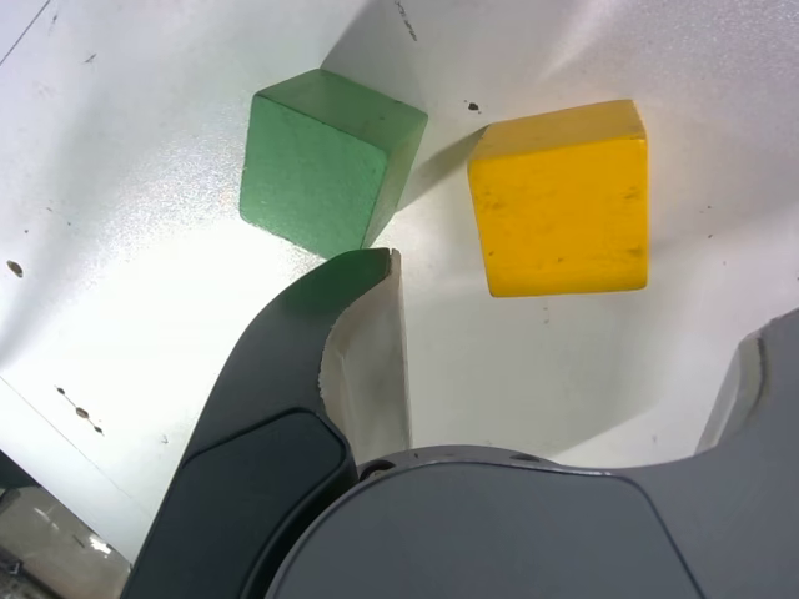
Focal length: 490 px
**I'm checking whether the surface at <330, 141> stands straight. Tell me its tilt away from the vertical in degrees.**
86

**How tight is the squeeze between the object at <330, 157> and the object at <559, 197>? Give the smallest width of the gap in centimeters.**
1.9

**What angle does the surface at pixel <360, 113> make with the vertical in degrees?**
1

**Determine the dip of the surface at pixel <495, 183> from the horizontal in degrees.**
2

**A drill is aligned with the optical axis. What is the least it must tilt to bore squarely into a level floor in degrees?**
38

